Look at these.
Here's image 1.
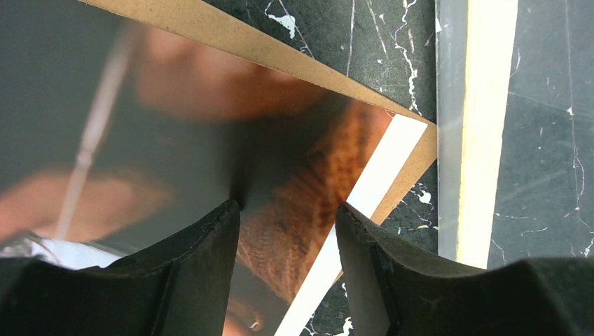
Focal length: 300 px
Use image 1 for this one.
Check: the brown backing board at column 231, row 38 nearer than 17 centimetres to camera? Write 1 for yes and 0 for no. 1
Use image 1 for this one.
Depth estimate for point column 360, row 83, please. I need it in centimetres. 12.3
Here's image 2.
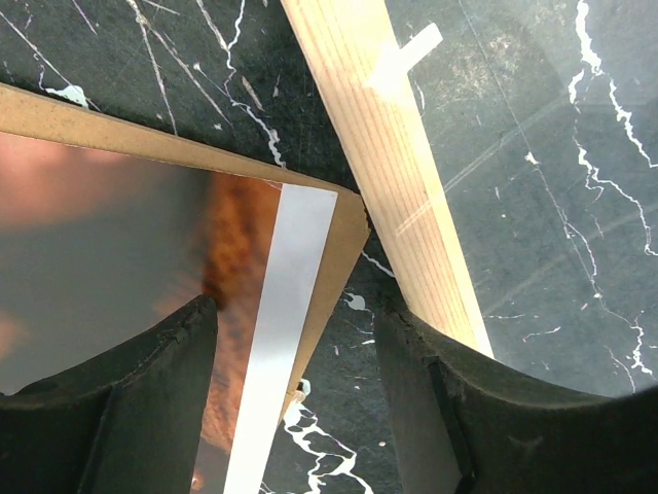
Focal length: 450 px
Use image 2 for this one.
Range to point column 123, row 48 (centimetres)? 10.8
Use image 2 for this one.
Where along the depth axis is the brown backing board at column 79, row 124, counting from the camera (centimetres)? 11.5
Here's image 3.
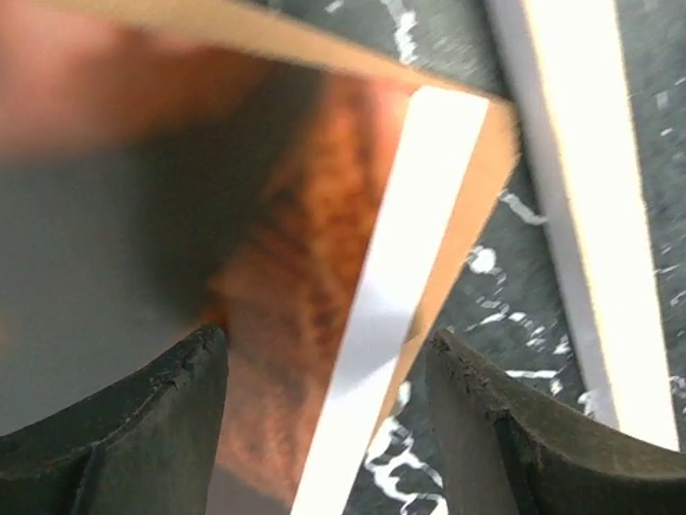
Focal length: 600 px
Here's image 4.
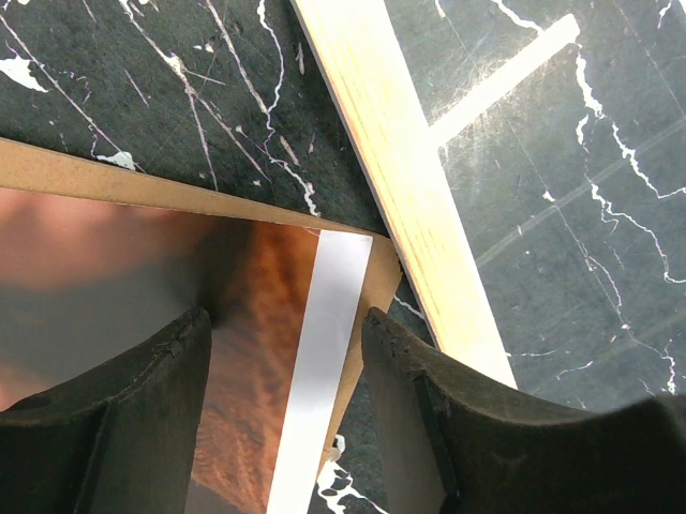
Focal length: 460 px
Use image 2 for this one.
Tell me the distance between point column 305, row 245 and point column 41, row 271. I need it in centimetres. 8.9
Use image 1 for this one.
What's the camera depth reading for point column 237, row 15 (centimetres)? 11.0
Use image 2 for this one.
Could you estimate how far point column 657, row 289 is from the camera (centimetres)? 15.2
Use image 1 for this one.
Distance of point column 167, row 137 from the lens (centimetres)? 13.3
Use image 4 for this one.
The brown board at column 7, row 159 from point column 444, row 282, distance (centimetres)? 13.0
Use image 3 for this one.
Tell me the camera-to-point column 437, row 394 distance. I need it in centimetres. 13.2
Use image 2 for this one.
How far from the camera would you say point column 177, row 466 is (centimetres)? 10.0
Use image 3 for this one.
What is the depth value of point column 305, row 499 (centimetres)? 18.5
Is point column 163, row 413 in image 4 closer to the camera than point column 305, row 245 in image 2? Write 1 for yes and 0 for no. 1
